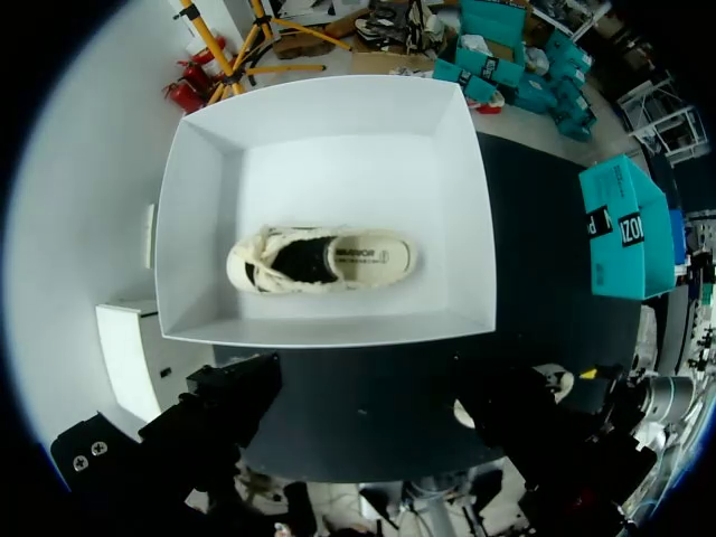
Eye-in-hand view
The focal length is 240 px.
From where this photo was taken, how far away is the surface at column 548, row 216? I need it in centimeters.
About 34.7 centimeters.
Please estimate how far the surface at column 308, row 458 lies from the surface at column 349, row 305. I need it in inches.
About 12.7 inches.
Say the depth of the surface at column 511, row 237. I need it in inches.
About 13.7 inches.
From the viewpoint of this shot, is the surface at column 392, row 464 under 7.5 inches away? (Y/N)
N.
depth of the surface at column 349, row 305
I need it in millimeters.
About 345 millimeters.
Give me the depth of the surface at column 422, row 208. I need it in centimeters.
About 34.3 centimeters.
